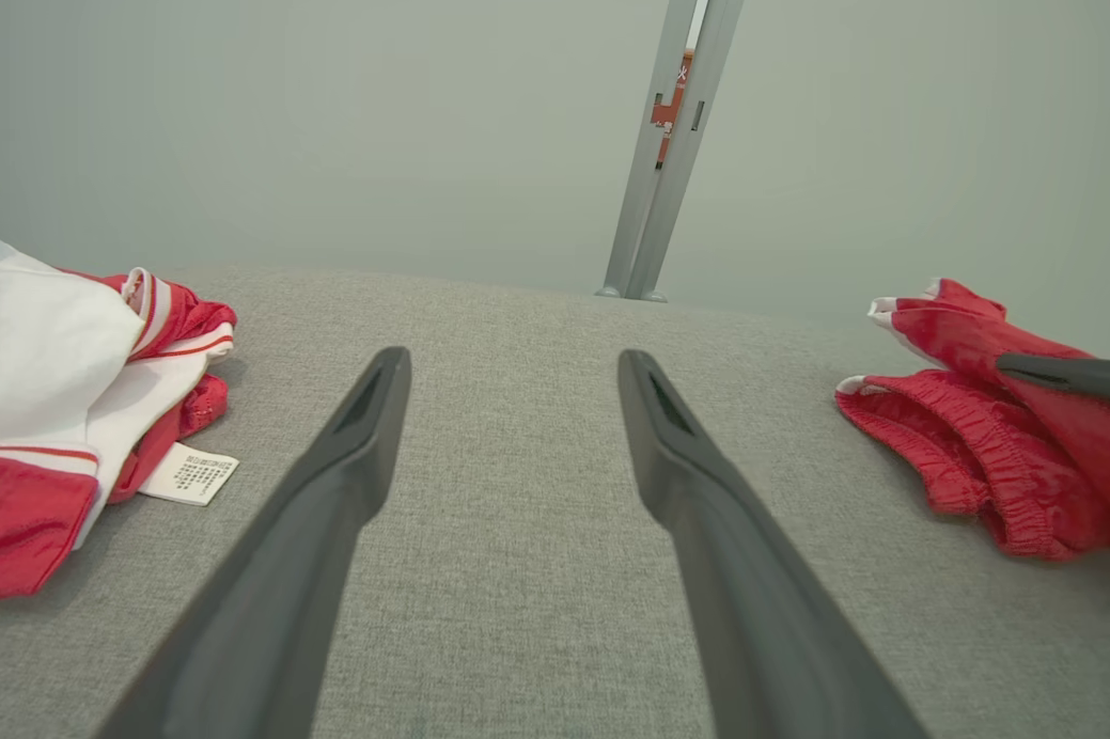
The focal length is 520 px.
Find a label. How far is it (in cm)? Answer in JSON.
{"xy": [191, 473], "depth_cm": 22.8}
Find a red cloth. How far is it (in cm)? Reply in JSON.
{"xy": [1036, 457], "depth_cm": 22.6}
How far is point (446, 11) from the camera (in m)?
0.58
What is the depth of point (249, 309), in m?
0.36
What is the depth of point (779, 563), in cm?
6.2
